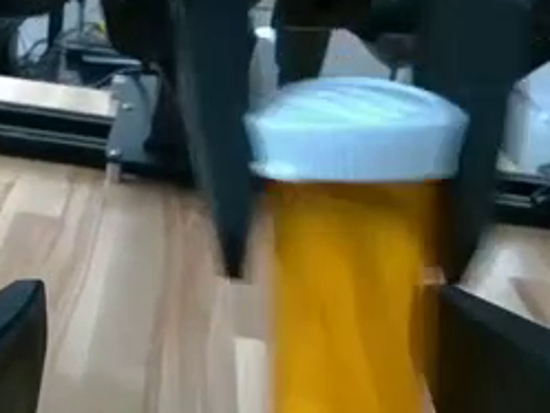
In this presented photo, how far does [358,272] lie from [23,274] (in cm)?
40.6

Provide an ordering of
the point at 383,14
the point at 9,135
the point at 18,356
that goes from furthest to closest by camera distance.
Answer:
the point at 9,135, the point at 383,14, the point at 18,356

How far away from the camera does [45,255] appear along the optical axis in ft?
1.574

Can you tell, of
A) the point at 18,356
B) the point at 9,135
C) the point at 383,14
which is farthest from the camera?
the point at 9,135

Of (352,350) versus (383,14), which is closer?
(352,350)

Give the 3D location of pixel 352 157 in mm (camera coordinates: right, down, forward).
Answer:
(9, -6, 91)

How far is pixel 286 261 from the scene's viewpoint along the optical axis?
9.8cm

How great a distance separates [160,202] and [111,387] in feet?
0.703

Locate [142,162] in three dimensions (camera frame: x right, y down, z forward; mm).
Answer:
(-112, -37, 588)

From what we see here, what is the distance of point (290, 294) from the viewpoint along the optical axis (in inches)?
3.87

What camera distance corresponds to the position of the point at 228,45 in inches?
4.06

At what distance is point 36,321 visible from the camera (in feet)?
0.308

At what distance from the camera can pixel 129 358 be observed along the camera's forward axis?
41.1 cm

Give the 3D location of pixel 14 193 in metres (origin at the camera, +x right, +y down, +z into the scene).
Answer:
(-0.206, -0.010, 0.544)

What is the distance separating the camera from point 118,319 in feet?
1.445

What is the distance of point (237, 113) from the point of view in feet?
0.327

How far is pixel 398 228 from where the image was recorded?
9.6cm

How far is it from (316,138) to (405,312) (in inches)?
1.02

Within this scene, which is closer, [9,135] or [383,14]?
[383,14]

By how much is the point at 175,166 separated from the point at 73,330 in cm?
20.8

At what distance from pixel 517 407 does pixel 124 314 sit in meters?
0.381
